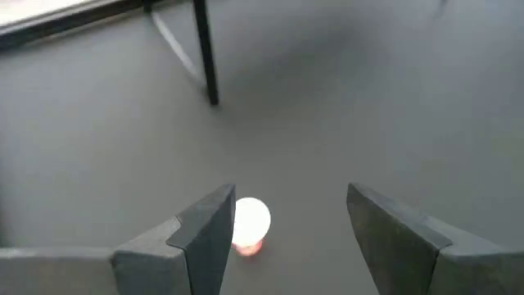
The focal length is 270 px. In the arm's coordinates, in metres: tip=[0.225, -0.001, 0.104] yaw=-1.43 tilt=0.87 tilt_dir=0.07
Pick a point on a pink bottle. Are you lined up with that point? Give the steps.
Pink bottle: pixel (248, 224)
Where the gripper would land if lowered straight down: (264, 246)
Offset right in the picture: about -0.015 m
Offset up in the picture: about 0.002 m
Picture right, in the arm's axes = (cos(yaw), sin(yaw)) = (cos(-1.43), sin(-1.43)) = (0.140, -0.990)
Picture up, in the arm's axes = (-sin(yaw), cos(yaw)) = (0.990, 0.140)
Move = offset right * picture right + offset up * picture up = -0.015 * (0.140, -0.990) + 0.002 * (0.990, 0.140) = (0.000, 0.015) m
Target = tip + move = (0.225, -0.001) + (0.000, 0.015) = (0.225, 0.014) m
Distance to move = sqrt(0.000^2 + 0.015^2) = 0.015 m
Lined up (within 0.02 m)? 0.015 < 0.02, so yes
